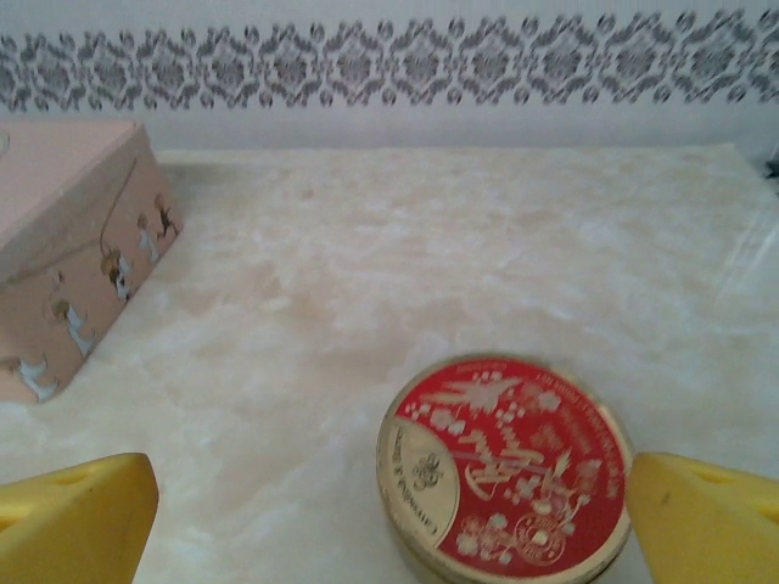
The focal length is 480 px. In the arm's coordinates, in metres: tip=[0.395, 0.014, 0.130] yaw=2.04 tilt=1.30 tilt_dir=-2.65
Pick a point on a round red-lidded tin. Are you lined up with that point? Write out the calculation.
Round red-lidded tin: at (504, 462)
Where the gripper would land, going straight down: below the picture
Gap right in the picture ≈ 0.037 m
Gap up in the picture ≈ 0.046 m
Picture right, in the arm's axes = (cos(yaw), sin(yaw)) = (cos(2.04), sin(2.04)) = (-0.452, 0.892)
Picture up, in the arm's axes = (-sin(yaw), cos(yaw)) = (-0.892, -0.452)
Move = gap right · picture right + gap up · picture up = 0.037 · (-0.452, 0.892) + 0.046 · (-0.892, -0.452) = (-0.058, 0.012) m
Target = tip + move = (0.395, 0.014) + (-0.058, 0.012) = (0.337, 0.026) m
Distance to move = √((-0.058)² + 0.012²) = 0.059 m
Lined up (within 0.02 m)? 0.059 ≥ 0.02, so no
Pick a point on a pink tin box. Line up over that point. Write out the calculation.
Pink tin box: at (90, 218)
Where the gripper would land, going straight down: below the picture
Gap right in the picture ≈ -0.180 m
Gap up in the picture ≈ 0.195 m
Picture right, in the arm's axes = (cos(yaw), sin(yaw)) = (cos(2.04), sin(2.04)) = (-0.452, 0.892)
Picture up, in the arm's axes = (-sin(yaw), cos(yaw)) = (-0.892, -0.452)
Move = gap right · picture right + gap up · picture up = -0.180 · (-0.452, 0.892) + 0.195 · (-0.892, -0.452) = (-0.093, -0.249) m
Target = tip + move = (0.395, 0.014) + (-0.093, -0.249) = (0.302, -0.235) m
Distance to move = √((-0.093)² + (-0.249)²) = 0.266 m
Lined up to begin with (within 0.02 m)? 0.266 ≥ 0.02, so no
